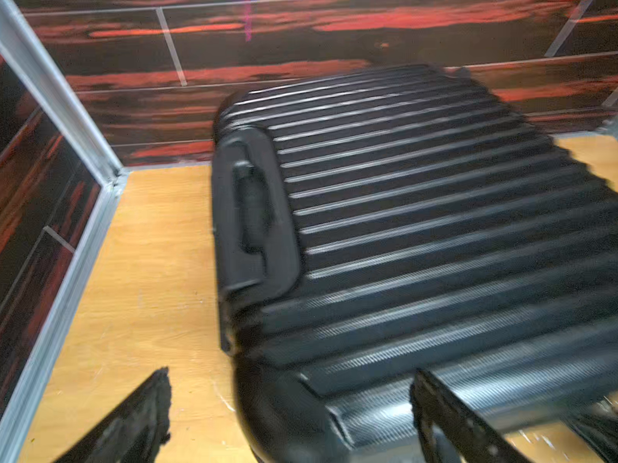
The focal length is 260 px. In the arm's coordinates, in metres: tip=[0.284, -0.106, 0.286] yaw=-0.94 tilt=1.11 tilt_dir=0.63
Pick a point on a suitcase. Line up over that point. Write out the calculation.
Suitcase: at (420, 240)
Where the gripper would land: (280, 401)
Error right in the image: about 0.114 m
Error up in the image: about 0.102 m
Image right, in the arm's axes = (cos(yaw), sin(yaw)) = (cos(-0.94), sin(-0.94)) = (0.590, -0.808)
Image up, in the arm's axes = (-sin(yaw), cos(yaw)) = (0.808, 0.590)
Move = error right * image right + error up * image up = 0.114 * (0.590, -0.808) + 0.102 * (0.808, 0.590) = (0.150, -0.032) m
Target = tip + move = (0.284, -0.106) + (0.150, -0.032) = (0.434, -0.138) m
Distance to move = sqrt(0.150^2 + (-0.032)^2) = 0.153 m
Lined up already (within 0.02 m)? 0.153 >= 0.02, so no
